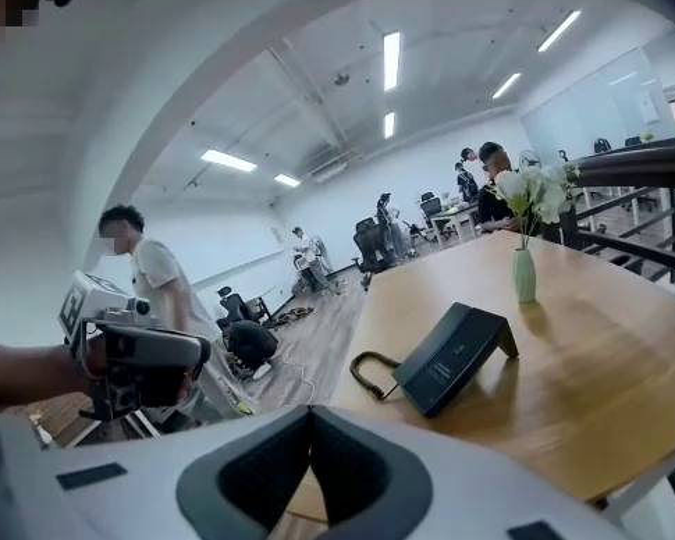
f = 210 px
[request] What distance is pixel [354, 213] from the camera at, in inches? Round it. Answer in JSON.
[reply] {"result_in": 212}
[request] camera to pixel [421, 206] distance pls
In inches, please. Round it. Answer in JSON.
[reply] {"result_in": 187}
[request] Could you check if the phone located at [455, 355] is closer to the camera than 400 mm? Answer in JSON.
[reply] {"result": true}
